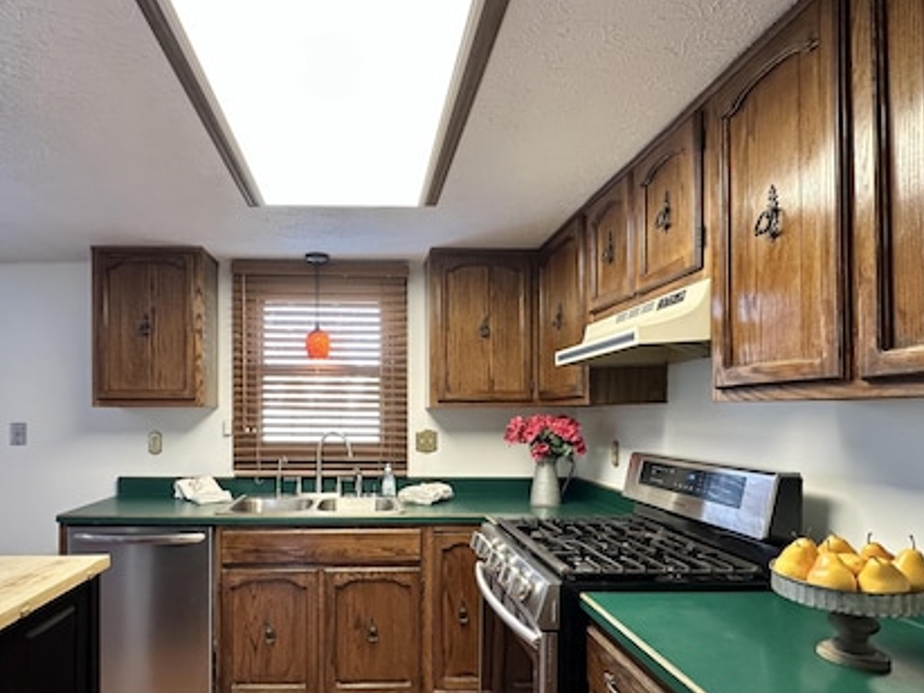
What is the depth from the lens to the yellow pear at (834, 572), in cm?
100.6
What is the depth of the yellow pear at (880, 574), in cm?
98.3
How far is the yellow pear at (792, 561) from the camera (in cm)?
107.2
